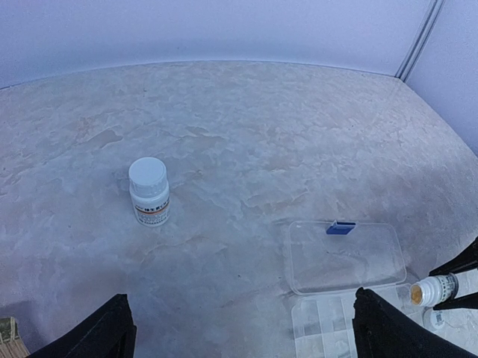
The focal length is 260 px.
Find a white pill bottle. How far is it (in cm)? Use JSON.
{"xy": [148, 179], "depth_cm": 18.6}
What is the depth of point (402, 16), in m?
0.530
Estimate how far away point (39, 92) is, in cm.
32.1
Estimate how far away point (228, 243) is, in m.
0.227
